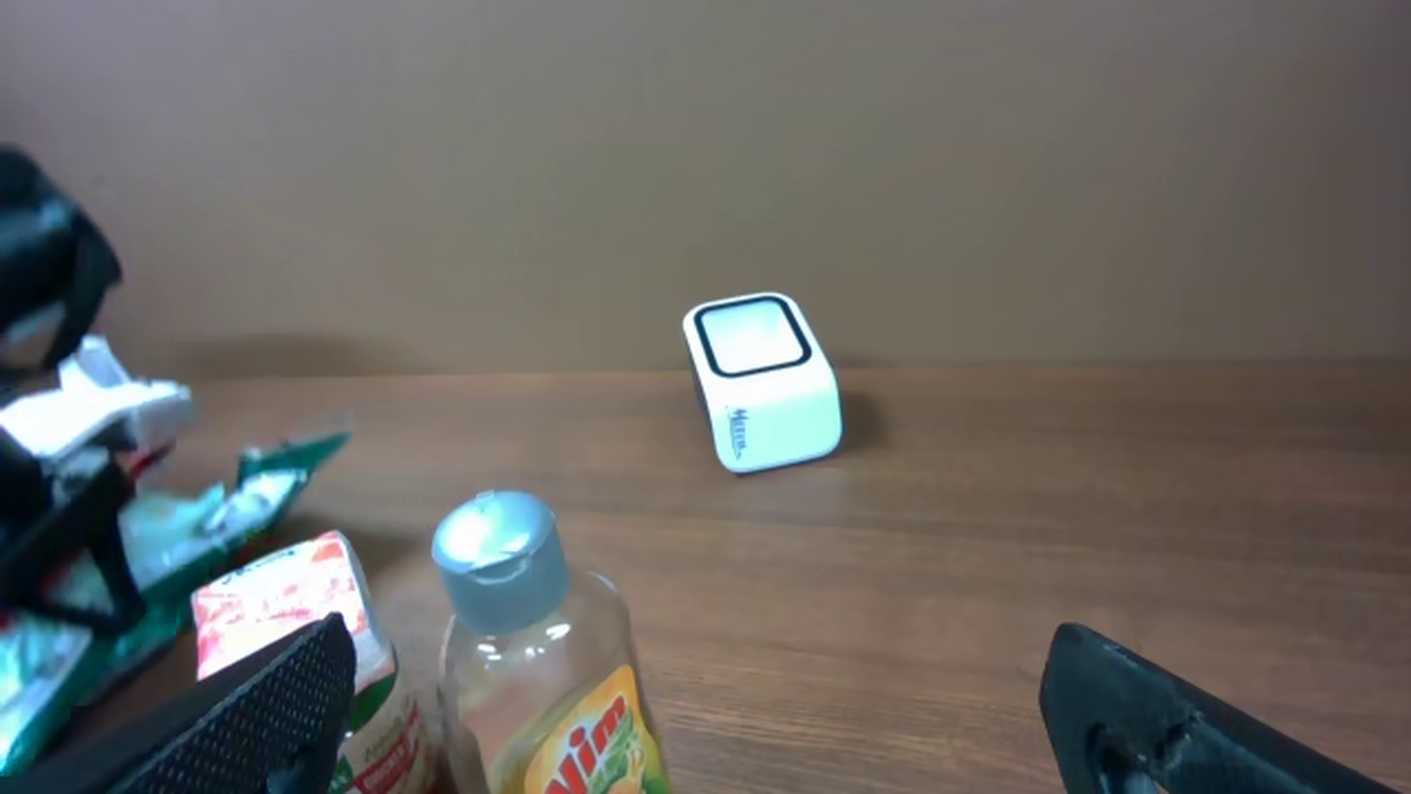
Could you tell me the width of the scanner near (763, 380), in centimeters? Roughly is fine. 9
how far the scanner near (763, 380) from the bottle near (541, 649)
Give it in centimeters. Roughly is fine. 32
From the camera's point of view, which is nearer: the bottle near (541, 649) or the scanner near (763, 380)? bottle
